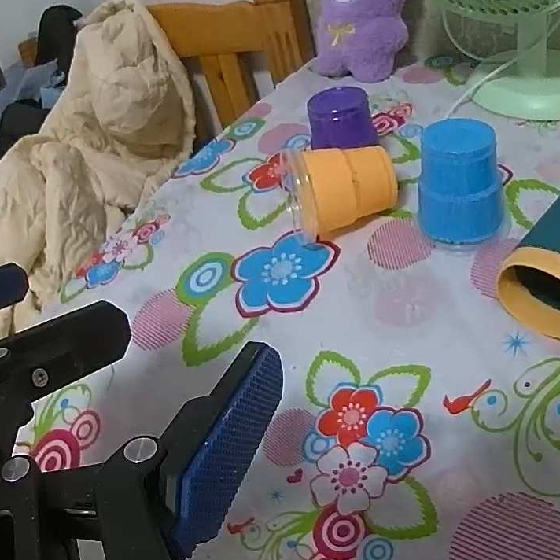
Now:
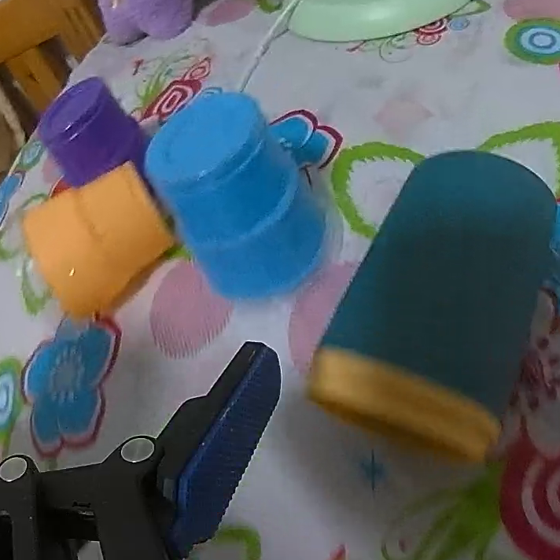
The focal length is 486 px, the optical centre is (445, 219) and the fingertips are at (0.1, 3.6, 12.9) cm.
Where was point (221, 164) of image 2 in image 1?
[470, 152]
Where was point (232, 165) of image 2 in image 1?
[476, 154]
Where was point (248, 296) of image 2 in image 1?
[451, 240]
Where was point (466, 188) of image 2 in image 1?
out of view
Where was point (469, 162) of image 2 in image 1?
out of view
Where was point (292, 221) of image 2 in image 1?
[493, 201]
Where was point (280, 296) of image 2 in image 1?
[469, 247]
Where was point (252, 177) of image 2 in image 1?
[484, 166]
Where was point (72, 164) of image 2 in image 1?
[330, 137]
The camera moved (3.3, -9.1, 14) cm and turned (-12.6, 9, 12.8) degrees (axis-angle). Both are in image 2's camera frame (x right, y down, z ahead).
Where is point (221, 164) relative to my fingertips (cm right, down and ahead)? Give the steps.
In image 1: (470, 152)
Lens distortion: too large to triangulate
Estimated depth ≈ 16.0 cm
Right of the camera ≈ -8.1 cm
Down from the camera ≈ -2.0 cm
From the fingertips = (right, down, depth) - fingertips = (-8.1, -2.0, 16.0) - (0.1, 3.6, 12.9) = (-8.2, -5.6, 3.1) cm
Between the fingers? no
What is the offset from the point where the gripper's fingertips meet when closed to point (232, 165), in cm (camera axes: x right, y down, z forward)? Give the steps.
In image 1: (476, 154)
Lens distortion: too large to triangulate
Estimated depth ≈ 16.3 cm
Right of the camera ≈ -7.7 cm
Down from the camera ≈ -2.0 cm
From the fingertips = (right, down, depth) - fingertips = (-7.7, -2.0, 16.3) - (0.1, 3.6, 12.9) = (-7.8, -5.6, 3.4) cm
Between the fingers? no
